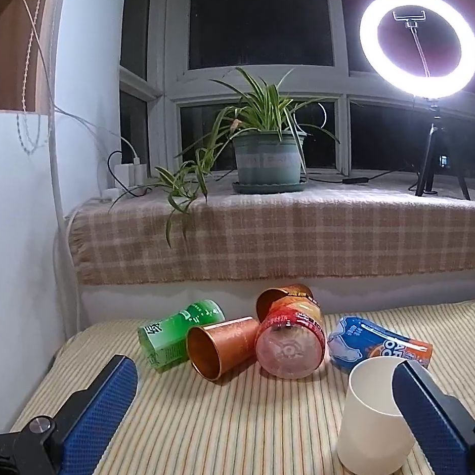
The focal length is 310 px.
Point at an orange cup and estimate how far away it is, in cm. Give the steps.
Location: (223, 350)
Edge pixels: (220, 323), (230, 372)
Size in the image = √((230 - 220)² + (372 - 323)²) = 50 px
Real size ≈ 6.3 cm
Distance from the camera = focal length · real size / size in the image = 310 · 6.3 / 50 = 39.1 cm
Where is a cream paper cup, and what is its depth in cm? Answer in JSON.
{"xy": [370, 421], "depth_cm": 20.2}
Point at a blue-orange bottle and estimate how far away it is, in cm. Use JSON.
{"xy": [382, 345], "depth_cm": 33.3}
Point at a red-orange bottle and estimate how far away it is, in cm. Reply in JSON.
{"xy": [291, 337], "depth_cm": 35.1}
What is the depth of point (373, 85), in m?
1.051
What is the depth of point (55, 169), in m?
0.450
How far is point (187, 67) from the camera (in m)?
1.017
